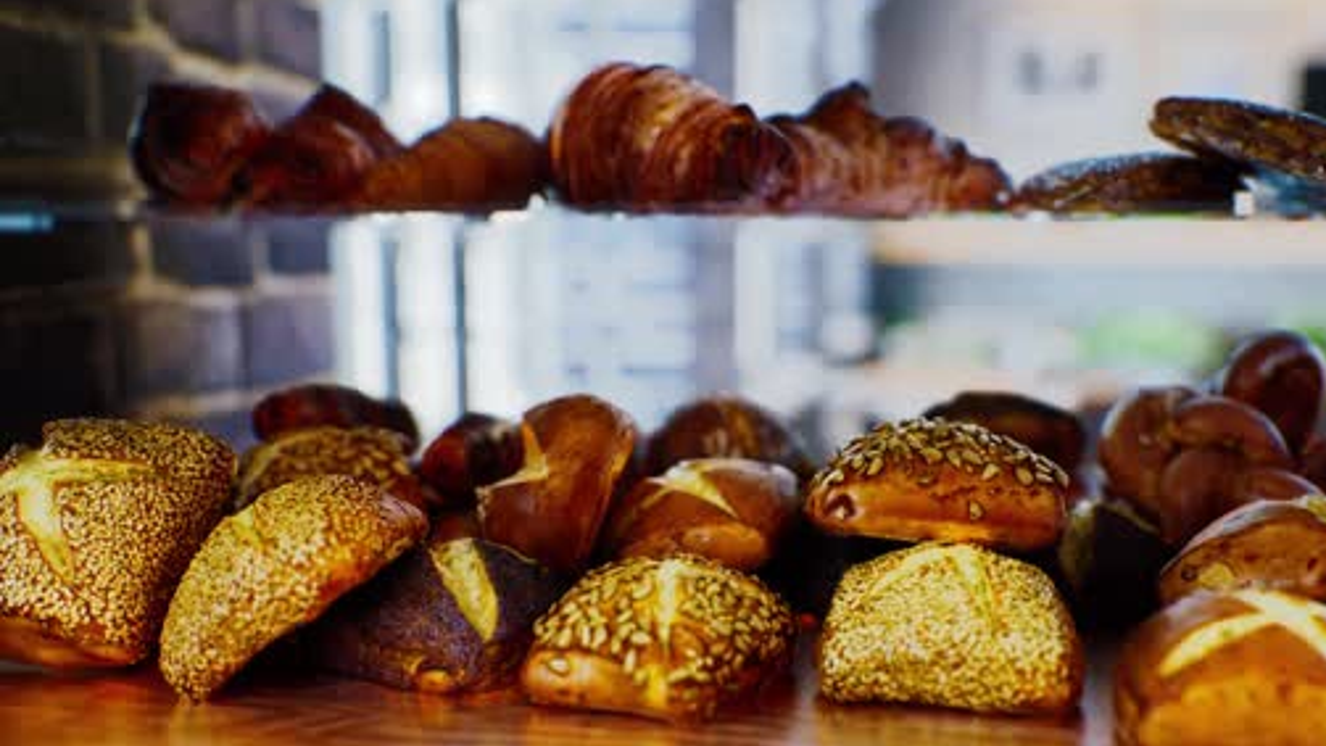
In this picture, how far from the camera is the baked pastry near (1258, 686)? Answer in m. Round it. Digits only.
0.67
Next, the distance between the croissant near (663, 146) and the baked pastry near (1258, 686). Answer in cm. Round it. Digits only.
36
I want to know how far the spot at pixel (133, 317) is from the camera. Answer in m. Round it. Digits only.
1.02
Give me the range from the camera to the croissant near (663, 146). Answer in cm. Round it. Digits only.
89
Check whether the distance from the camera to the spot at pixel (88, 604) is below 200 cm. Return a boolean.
True
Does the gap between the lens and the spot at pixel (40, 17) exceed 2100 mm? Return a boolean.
False
